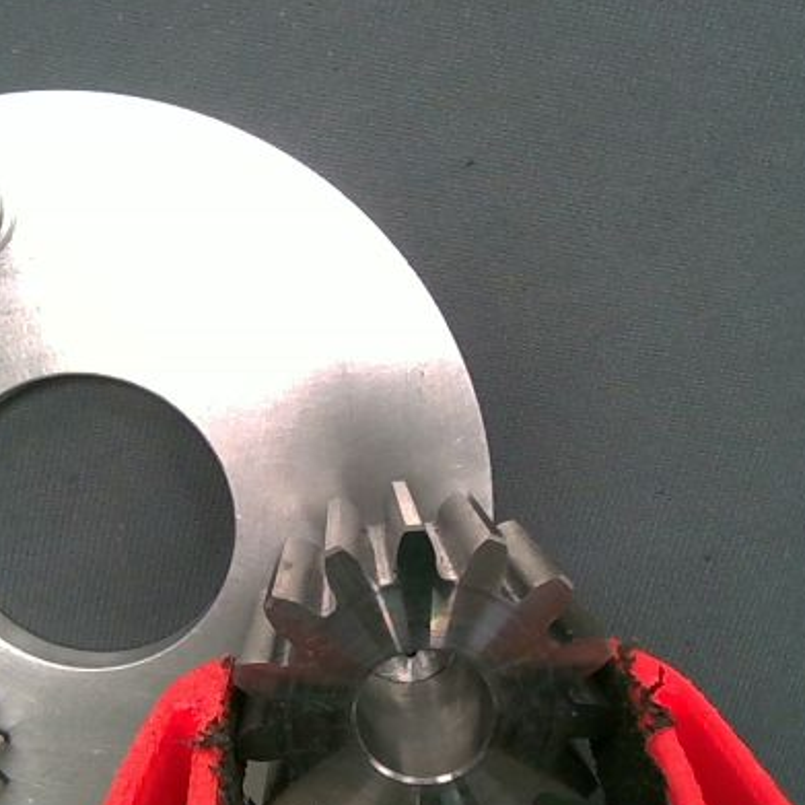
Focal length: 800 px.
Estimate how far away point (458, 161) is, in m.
0.132
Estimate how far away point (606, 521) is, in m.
0.143
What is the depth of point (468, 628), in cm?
8.4
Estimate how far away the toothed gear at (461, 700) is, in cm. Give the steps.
Actual size ≈ 3.6 cm
Edge pixels: (268, 640), (582, 738)
Size in pixels = √((582 - 268)² + (738 - 640)²) = 329 px
Depth = focal length · actual size / size in pixels = 800 · 3.6 / 329 = 8.8 cm
